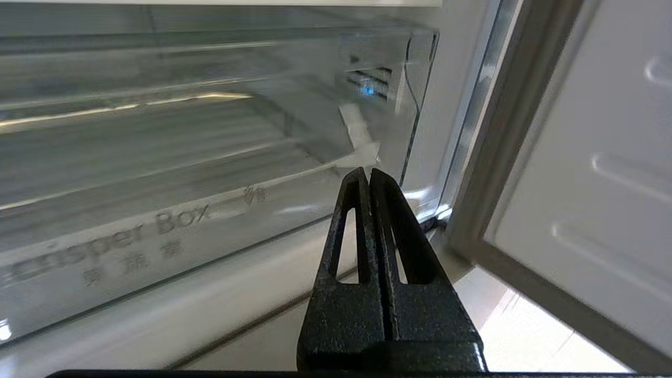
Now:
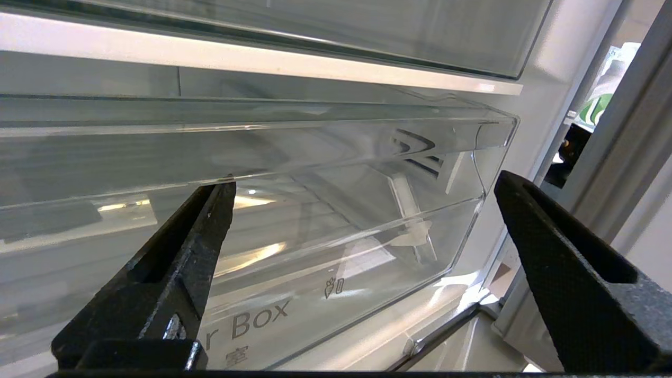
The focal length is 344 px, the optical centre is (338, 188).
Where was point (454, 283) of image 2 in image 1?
[406, 197]
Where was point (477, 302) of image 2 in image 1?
[434, 216]
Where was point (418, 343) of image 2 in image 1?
hidden
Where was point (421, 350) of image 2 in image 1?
hidden
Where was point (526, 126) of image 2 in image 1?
[449, 37]
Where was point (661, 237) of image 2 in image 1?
[549, 130]
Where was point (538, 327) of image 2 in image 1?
[470, 230]
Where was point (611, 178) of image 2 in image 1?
[515, 79]
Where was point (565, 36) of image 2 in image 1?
out of view
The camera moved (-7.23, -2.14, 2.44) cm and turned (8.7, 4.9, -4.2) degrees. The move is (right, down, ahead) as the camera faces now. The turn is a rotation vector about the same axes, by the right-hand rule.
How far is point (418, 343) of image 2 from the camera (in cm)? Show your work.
Same point in image 1: hidden, so can't triangulate
Estimated depth ≈ 28.4 cm
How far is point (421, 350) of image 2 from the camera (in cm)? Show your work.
Same point in image 1: hidden, so can't triangulate
Estimated depth ≈ 28.7 cm
